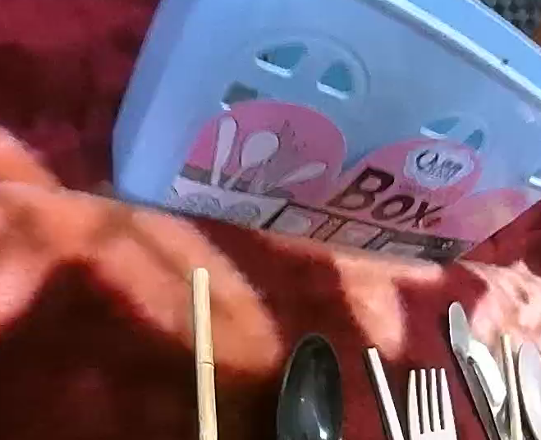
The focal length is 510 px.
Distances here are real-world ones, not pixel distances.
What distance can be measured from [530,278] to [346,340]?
16.6 centimetres

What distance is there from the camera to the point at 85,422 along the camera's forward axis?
118 millimetres

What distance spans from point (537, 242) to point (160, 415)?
0.324 metres

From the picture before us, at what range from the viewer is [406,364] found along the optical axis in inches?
7.40

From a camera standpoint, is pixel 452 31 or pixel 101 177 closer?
pixel 452 31

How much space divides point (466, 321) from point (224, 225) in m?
0.117

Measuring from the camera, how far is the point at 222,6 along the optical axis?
127 millimetres

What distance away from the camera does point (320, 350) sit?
5.80 inches

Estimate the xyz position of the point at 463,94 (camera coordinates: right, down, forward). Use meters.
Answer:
(0.061, -0.043, 0.153)

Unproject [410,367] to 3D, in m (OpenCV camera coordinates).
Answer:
(0.056, 0.055, 0.188)

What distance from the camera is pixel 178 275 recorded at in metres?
0.161

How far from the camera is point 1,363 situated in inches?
4.58

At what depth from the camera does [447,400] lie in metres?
0.178

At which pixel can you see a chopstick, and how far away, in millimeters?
(204,366), 133 millimeters

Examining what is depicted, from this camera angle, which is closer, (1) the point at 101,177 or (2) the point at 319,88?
(2) the point at 319,88

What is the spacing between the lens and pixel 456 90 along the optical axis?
0.151 metres

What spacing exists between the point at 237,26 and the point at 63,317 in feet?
0.307

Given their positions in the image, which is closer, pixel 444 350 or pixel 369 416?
pixel 369 416
